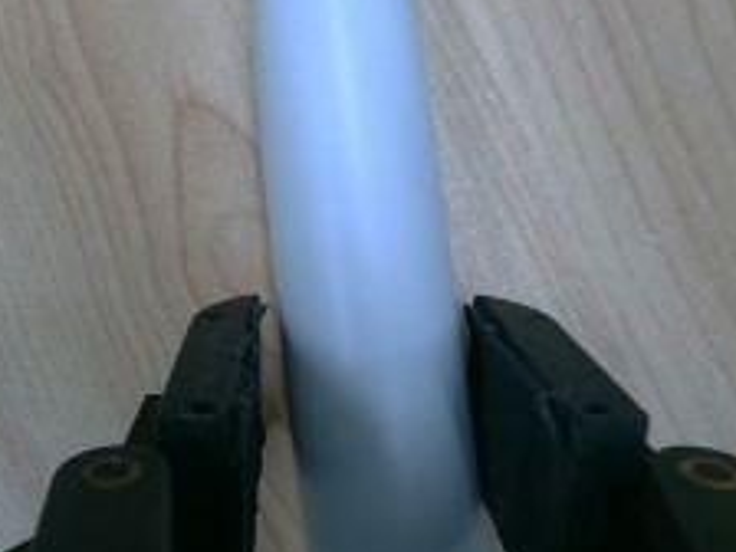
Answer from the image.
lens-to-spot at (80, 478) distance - 6.4 centimeters
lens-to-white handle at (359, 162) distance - 8.8 centimeters
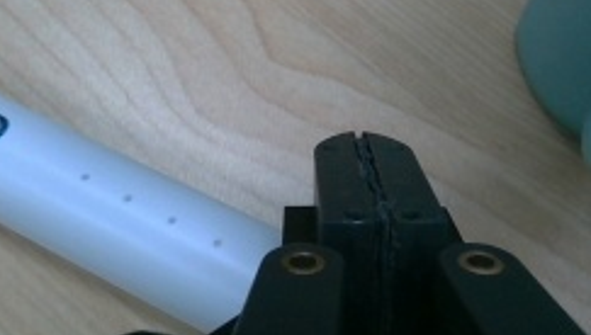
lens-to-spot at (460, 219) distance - 12.8 centimeters
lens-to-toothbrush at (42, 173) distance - 11.8 centimeters
